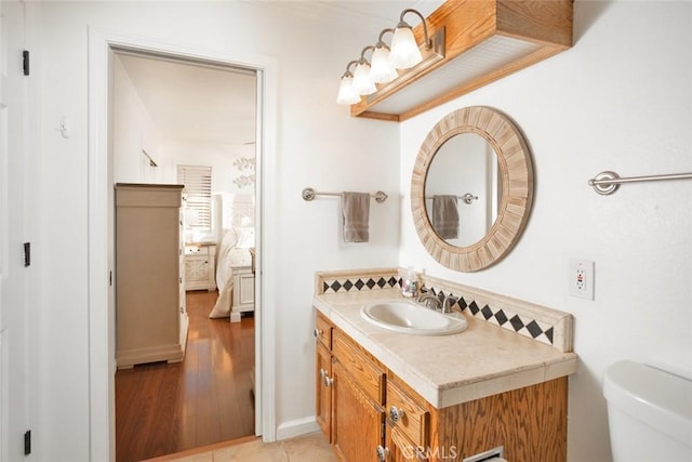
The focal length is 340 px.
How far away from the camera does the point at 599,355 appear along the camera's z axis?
44.2 inches

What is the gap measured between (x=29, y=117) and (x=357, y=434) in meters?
1.95

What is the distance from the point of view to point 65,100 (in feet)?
5.11

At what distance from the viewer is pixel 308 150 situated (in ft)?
6.58

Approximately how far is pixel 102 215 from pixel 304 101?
1199 mm

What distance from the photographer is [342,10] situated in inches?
77.2

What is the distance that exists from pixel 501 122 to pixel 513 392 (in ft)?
3.37

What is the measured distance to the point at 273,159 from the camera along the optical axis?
1913 mm

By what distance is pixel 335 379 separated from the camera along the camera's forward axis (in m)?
1.71

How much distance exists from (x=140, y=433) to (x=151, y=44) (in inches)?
85.3

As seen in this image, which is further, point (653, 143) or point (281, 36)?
point (281, 36)

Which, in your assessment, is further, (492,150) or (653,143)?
(492,150)

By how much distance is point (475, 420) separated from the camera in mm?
1042

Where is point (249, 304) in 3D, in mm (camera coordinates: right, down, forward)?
(-1193, 906, 4219)

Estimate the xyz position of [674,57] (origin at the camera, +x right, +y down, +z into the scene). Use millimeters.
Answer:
(906, -477, 945)

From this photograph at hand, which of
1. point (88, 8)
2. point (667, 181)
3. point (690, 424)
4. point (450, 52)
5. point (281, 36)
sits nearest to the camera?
point (690, 424)

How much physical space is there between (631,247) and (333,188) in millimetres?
1427

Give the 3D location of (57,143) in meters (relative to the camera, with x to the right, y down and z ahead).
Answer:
(-1.31, -0.40, 1.55)

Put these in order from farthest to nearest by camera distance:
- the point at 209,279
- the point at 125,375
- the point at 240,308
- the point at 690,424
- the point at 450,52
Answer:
the point at 209,279 → the point at 240,308 → the point at 125,375 → the point at 450,52 → the point at 690,424

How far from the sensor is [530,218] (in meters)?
1.36

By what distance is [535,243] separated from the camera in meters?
1.34

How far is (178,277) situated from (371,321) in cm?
220

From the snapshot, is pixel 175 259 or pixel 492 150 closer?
pixel 492 150
